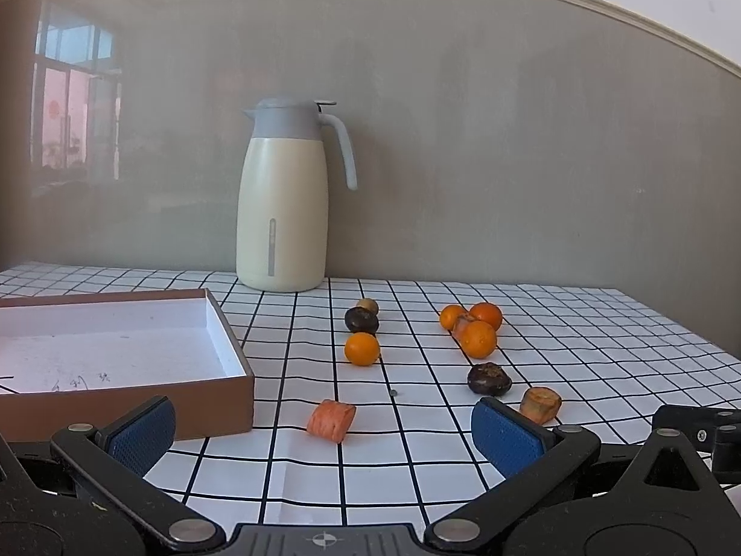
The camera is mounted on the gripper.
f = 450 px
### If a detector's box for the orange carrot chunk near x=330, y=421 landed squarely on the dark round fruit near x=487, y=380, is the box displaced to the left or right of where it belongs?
right

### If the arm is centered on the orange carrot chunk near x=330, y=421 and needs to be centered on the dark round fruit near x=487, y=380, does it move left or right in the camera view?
right

